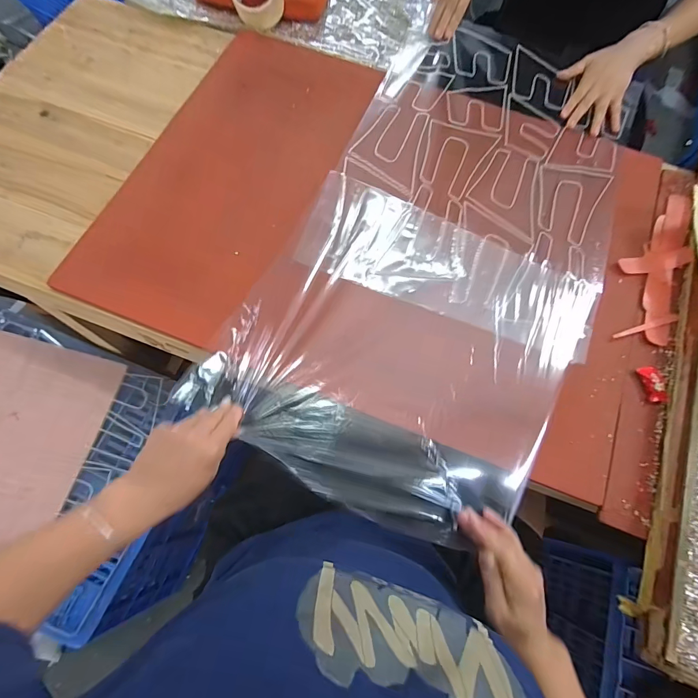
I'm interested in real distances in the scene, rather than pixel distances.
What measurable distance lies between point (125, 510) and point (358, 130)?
0.61 m

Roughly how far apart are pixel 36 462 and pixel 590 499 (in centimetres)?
99.3

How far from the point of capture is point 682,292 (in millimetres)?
557

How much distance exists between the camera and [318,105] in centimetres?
66.7

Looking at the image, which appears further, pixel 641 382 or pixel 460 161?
pixel 460 161

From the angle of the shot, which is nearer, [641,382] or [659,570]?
[659,570]

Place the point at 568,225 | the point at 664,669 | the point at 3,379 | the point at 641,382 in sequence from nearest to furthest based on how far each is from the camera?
the point at 664,669
the point at 641,382
the point at 568,225
the point at 3,379

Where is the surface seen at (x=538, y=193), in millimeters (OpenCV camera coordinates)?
(303, -246, 610)

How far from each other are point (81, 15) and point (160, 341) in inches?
27.67

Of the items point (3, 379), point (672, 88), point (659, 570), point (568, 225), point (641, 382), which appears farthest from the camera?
point (672, 88)

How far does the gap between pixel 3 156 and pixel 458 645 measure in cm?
89.4

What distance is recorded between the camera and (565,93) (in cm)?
68.7

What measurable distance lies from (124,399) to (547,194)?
2.852ft

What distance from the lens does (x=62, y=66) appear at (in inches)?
27.98

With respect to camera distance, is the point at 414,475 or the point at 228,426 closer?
the point at 228,426

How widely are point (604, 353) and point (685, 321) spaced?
129 millimetres

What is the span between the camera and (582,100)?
2.205ft

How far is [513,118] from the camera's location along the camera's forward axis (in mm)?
665

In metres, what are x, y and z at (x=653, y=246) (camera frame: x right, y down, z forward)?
(0.472, -0.157, 0.587)

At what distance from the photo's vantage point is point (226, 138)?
2.089 feet

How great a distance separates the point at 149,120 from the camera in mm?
675

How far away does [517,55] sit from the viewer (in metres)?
0.70

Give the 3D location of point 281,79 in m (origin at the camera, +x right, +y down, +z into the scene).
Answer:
(-0.117, -0.468, 0.680)
